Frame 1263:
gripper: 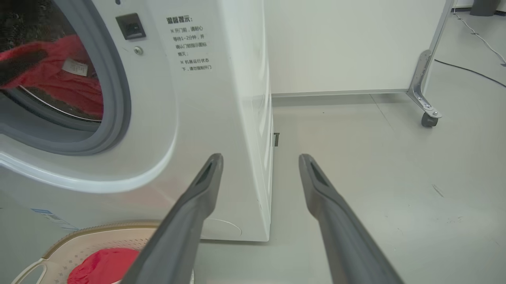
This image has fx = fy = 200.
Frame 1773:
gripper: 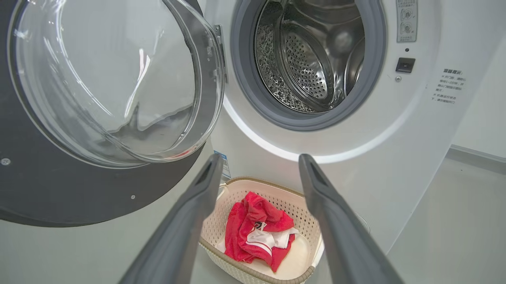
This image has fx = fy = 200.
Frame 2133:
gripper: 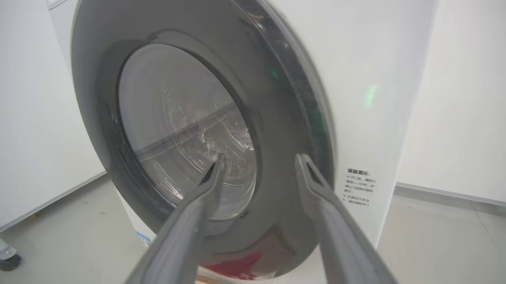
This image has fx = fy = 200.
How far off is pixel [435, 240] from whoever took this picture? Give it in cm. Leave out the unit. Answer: 62.2
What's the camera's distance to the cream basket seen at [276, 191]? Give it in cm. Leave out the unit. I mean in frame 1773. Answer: 53.3
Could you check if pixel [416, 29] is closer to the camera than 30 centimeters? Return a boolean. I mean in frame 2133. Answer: True
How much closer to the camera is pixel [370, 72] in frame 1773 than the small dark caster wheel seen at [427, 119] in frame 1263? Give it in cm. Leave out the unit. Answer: 37.1
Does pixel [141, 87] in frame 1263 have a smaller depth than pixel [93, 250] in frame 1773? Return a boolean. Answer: True
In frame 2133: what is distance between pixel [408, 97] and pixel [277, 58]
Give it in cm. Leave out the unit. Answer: 11.6
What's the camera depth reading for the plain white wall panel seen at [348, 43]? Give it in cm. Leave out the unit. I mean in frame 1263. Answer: 69.6
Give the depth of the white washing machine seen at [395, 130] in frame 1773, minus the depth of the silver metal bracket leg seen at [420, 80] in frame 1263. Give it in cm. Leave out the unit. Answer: -42.4
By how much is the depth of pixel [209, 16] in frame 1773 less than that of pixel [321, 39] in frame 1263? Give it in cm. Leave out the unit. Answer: 24.4
